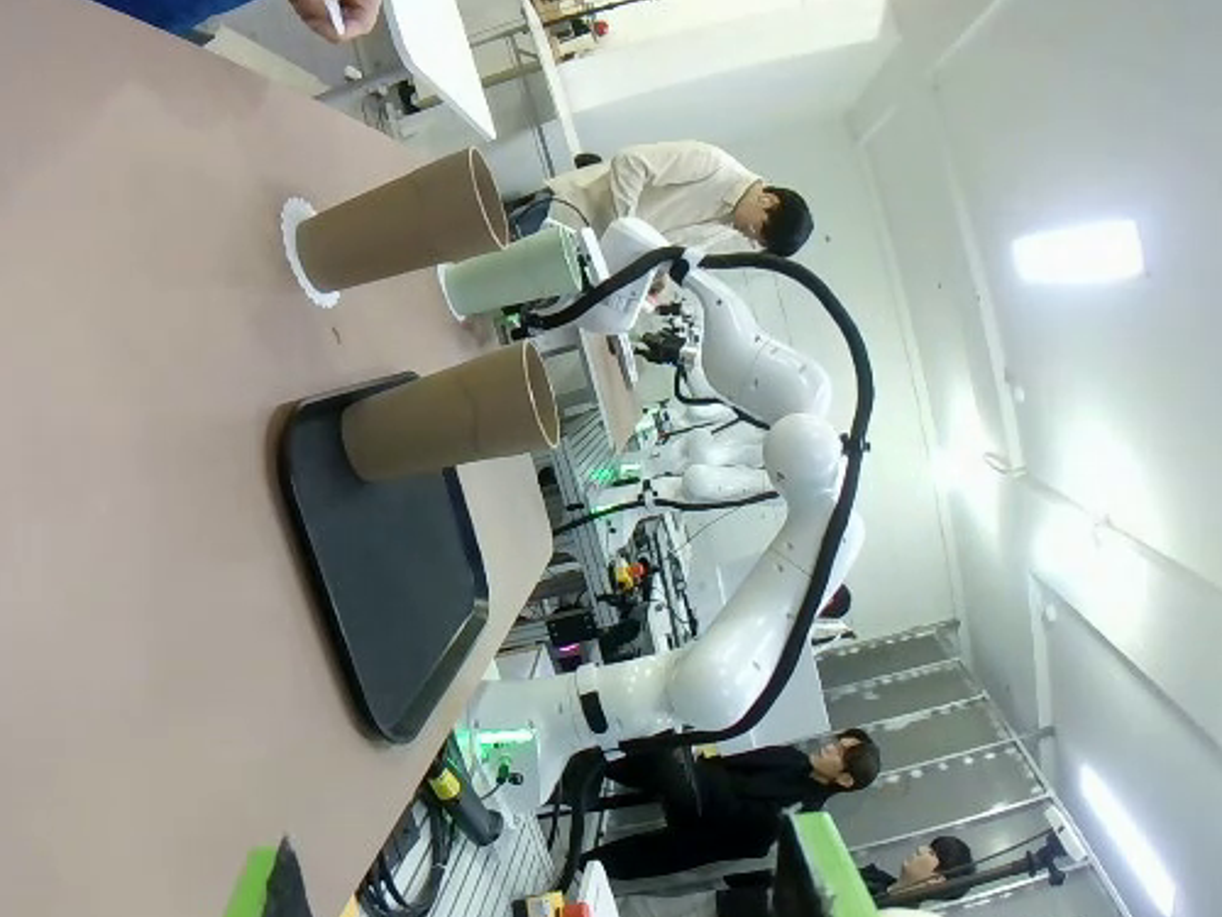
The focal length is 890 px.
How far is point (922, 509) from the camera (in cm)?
562.1
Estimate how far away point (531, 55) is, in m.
3.801
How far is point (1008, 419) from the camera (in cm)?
413.6
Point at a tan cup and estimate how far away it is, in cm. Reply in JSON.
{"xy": [487, 407], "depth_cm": 63.7}
